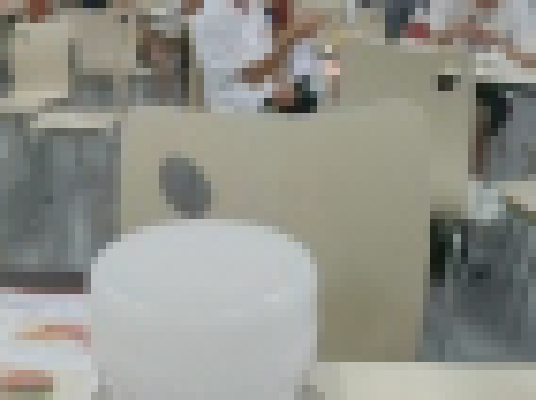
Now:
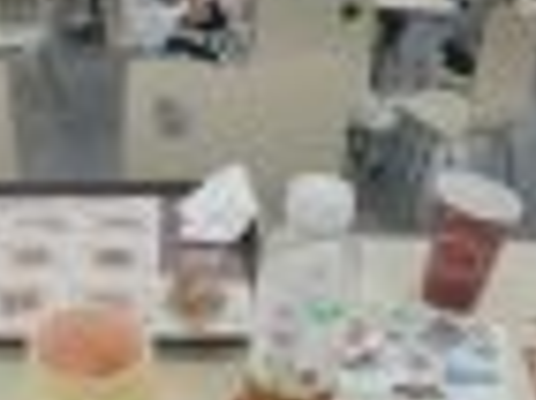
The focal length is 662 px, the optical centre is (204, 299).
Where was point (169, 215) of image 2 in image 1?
hidden
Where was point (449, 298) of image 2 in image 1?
out of view
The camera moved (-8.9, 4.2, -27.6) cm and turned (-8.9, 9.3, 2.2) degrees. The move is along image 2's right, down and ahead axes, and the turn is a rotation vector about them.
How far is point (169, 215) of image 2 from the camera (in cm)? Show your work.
Match in image 1: hidden, so can't triangulate
Depth by eye ≈ 76.0 cm
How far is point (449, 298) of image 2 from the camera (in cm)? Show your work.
Match in image 1: out of view, so can't triangulate
Depth by eye ≈ 64.0 cm
